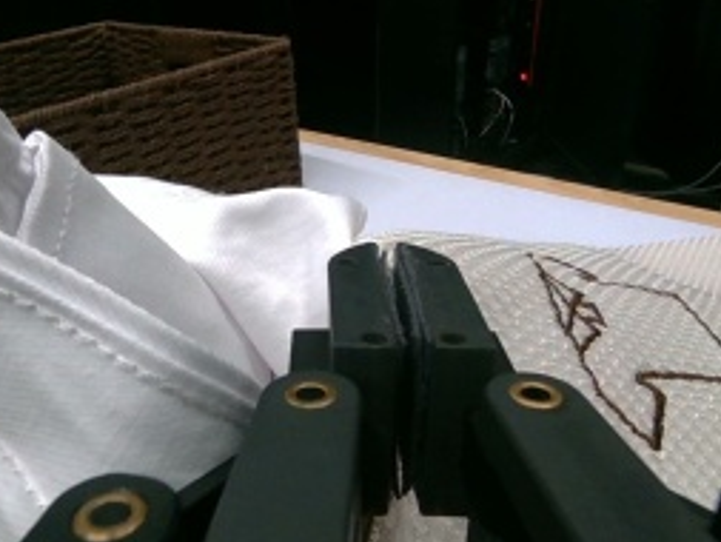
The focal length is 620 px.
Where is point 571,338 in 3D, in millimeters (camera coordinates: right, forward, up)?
(92, 274, -29)

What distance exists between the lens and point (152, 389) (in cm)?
9.0

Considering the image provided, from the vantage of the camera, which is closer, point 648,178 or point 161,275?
point 161,275

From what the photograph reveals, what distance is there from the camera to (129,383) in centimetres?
8.9

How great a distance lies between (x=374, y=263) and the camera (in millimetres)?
108

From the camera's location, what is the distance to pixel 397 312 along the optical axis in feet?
0.301

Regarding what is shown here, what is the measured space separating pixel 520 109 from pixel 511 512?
6.344 feet

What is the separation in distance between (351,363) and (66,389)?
43 mm

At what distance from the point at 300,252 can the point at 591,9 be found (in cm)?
159.8

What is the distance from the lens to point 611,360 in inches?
10.54

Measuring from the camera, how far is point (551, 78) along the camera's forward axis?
1693 millimetres

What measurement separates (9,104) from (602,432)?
61.4 cm

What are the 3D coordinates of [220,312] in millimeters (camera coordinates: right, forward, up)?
(-33, 145, -10)

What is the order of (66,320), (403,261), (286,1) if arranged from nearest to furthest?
(66,320), (403,261), (286,1)

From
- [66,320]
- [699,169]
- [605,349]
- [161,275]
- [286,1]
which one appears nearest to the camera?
[66,320]

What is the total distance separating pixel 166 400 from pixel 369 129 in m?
1.513

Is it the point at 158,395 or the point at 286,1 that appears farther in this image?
the point at 286,1

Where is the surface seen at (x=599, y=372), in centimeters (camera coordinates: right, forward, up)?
(9.9, 26.2, -4.2)

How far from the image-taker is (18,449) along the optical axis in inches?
3.61

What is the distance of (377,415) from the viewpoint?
0.081 m

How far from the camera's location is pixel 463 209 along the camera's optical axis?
18.21 inches

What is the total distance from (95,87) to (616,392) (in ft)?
1.819

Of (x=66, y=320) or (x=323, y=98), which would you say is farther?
(x=323, y=98)
